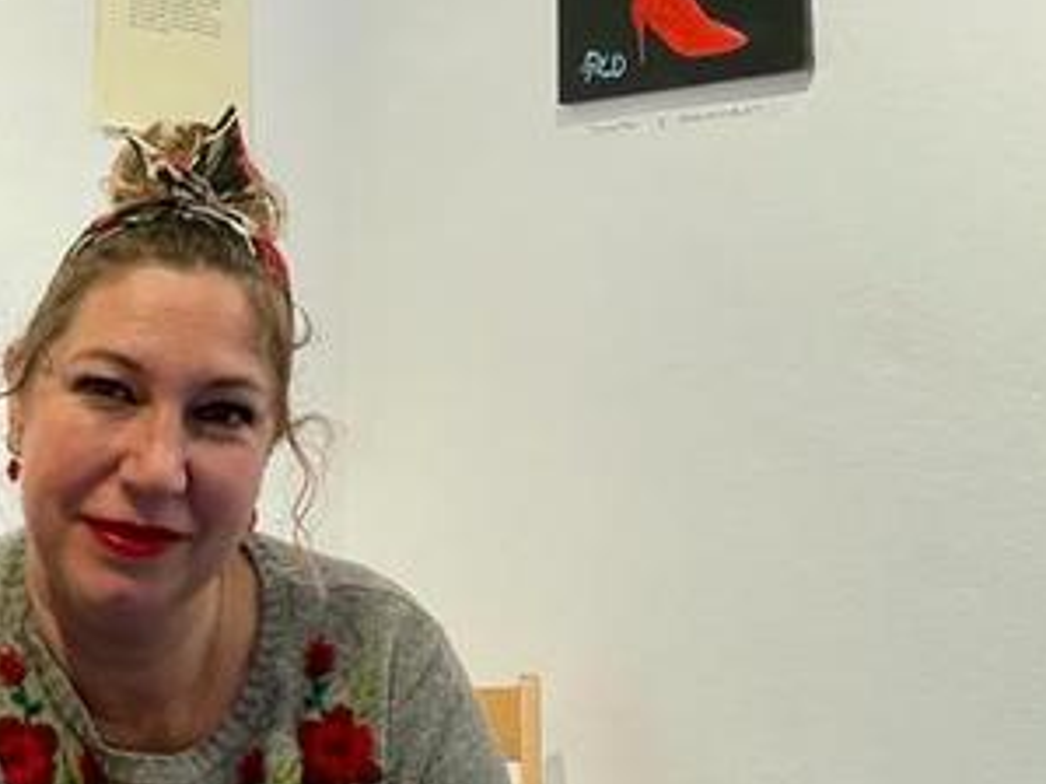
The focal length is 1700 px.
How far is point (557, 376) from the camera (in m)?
1.375
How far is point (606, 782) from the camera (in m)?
1.278
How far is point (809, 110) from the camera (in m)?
1.247
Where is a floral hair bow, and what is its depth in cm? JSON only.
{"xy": [197, 190], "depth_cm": 93.4}
